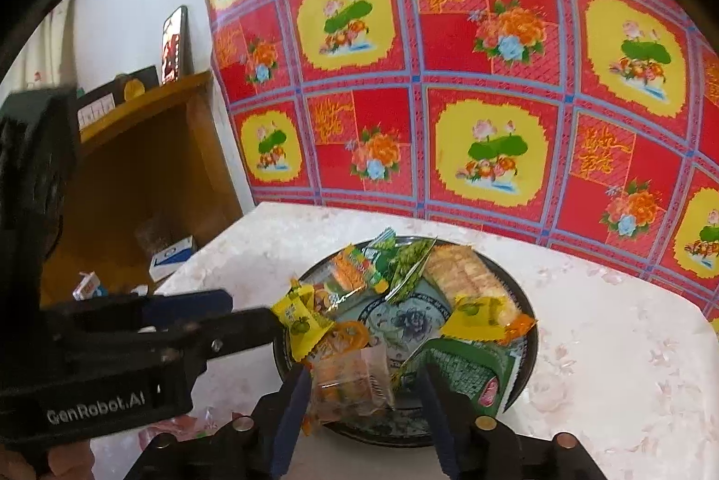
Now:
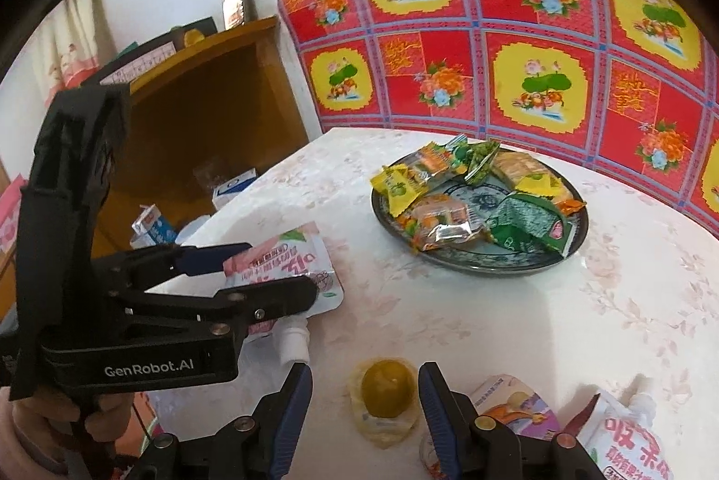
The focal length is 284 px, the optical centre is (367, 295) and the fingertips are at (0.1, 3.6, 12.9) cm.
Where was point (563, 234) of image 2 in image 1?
[498, 392]
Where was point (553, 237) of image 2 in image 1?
[484, 404]
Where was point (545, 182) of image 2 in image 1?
[483, 317]
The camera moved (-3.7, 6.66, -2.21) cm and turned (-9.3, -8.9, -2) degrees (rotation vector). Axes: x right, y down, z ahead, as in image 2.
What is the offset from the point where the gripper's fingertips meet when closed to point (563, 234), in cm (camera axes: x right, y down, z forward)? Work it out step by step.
Same point in image 1: (498, 392)
Lens distortion: too large to triangulate
Estimated depth ≈ 13.7 cm
Right of the camera ≈ 11.7 cm
Down from the camera ≈ -3.6 cm
From the fingertips = (right, down, depth) − fingertips = (11.7, -3.6, 13.7) − (0.1, 3.6, 12.9) = (11.6, -7.2, 0.8) cm
Would the fingertips close on that exact spot? no
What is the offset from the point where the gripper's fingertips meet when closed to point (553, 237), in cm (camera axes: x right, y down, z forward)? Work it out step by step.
Same point in image 1: (484, 404)
Lens distortion: too large to triangulate
Estimated depth ≈ 13.7 cm
Right of the camera ≈ 10.9 cm
Down from the camera ≈ -3.4 cm
From the fingertips = (right, down, depth) − fingertips = (10.9, -3.4, 13.7) − (0.1, 3.6, 12.9) = (10.8, -7.0, 0.8) cm
Would the fingertips close on that exact spot? no
